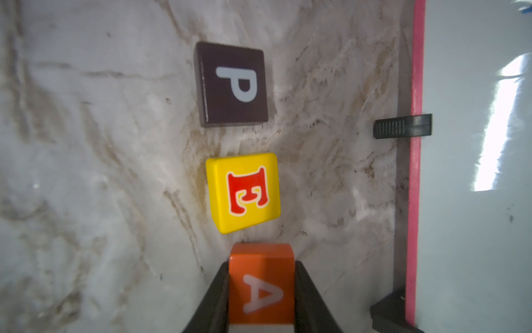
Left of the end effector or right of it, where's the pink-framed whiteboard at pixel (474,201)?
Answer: right
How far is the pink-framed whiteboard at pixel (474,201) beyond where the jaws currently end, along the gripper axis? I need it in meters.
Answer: roughly 0.033 metres
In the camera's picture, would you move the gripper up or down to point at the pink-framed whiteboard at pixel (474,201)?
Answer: up
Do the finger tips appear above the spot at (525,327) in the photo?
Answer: yes
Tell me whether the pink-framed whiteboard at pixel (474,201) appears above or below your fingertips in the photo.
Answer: above
